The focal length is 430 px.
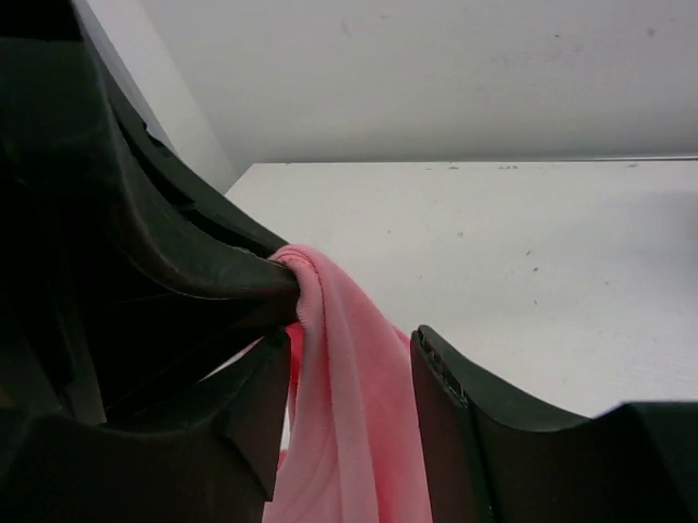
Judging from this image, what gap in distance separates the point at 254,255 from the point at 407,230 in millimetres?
474

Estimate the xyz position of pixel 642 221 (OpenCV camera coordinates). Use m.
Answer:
(0.329, -0.050, 0.470)

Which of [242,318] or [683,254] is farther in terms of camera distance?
[683,254]

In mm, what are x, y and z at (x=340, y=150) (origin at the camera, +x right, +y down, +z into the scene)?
(-15, -215, 798)

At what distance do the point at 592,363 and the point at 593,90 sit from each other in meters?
0.381

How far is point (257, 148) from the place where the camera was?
88.0cm

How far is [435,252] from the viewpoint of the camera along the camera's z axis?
53.2 centimetres

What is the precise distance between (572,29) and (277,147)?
0.540 m

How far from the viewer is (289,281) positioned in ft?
0.411

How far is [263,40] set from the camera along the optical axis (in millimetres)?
701

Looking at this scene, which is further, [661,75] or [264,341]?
[661,75]

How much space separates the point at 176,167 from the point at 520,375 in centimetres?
37.1

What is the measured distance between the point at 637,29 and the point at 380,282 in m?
0.427

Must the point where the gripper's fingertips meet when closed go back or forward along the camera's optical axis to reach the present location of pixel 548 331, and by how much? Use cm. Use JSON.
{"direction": "forward", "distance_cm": 26.4}

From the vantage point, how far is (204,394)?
0.085 metres

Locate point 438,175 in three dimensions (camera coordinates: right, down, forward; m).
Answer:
(0.136, -0.136, 0.642)

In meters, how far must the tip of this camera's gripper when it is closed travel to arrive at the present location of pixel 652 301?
0.387

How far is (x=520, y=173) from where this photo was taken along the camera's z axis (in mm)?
591

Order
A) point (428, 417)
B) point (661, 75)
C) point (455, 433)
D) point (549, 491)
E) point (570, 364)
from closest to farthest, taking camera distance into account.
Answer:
point (549, 491)
point (455, 433)
point (428, 417)
point (570, 364)
point (661, 75)

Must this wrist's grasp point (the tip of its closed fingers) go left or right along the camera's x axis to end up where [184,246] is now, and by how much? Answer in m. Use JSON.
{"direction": "left", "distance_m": 0.030}

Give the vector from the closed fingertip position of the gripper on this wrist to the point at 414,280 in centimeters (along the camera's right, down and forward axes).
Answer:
(8.1, -0.6, 36.1)

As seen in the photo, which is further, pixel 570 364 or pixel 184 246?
pixel 570 364

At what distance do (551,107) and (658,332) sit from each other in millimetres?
354

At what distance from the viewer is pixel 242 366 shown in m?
0.102

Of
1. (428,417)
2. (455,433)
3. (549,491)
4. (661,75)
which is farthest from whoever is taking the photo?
(661,75)

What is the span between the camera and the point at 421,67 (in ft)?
2.062

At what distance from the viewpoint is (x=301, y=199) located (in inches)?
27.82
